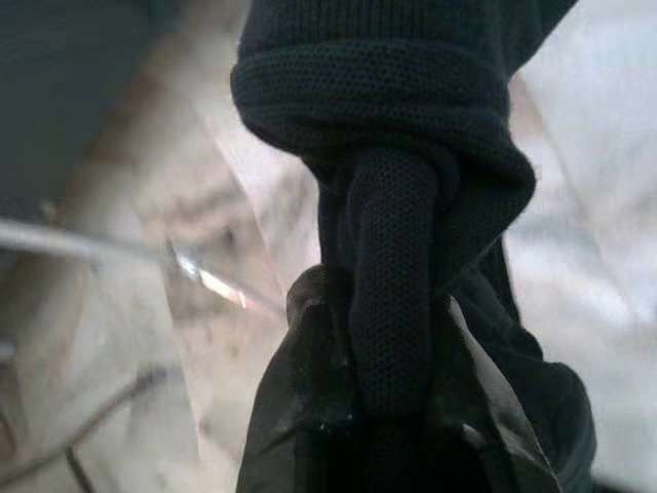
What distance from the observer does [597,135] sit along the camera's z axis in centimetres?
77.7

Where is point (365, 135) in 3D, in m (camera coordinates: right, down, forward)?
(0.005, -0.017, 0.062)

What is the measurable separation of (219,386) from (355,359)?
3.157ft

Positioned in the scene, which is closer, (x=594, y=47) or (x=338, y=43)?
(x=338, y=43)

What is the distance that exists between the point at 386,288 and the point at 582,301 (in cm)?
77.4

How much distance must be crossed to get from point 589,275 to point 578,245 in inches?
2.20

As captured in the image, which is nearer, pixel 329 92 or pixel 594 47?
pixel 329 92

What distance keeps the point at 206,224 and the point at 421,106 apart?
108.7 cm

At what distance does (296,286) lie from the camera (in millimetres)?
88

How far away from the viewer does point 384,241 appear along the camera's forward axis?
60 mm

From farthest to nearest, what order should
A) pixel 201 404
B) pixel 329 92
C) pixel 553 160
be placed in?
pixel 201 404
pixel 553 160
pixel 329 92

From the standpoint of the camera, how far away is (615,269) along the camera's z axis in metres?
0.701

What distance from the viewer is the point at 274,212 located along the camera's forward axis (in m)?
1.012

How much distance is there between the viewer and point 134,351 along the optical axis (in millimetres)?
1063

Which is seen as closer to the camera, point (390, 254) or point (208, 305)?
point (390, 254)

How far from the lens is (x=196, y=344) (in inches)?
39.10

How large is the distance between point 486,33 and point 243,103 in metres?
0.040

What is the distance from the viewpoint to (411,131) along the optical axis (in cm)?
6.1

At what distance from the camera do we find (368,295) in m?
0.061

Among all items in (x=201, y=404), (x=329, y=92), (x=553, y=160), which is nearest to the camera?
(x=329, y=92)

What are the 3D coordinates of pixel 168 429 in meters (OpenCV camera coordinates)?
(-0.384, 0.417, 0.958)

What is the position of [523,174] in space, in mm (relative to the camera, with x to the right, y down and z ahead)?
(30, -12, 66)

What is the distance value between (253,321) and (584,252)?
681 mm
